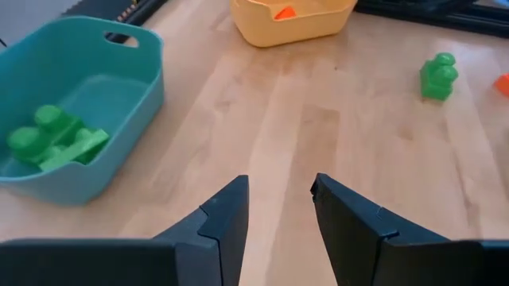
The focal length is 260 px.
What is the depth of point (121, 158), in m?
0.264
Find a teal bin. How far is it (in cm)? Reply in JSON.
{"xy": [83, 74], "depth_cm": 33.3}
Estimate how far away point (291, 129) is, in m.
0.318
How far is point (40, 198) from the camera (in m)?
0.220
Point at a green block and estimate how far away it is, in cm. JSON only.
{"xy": [439, 72], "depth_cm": 34.7}
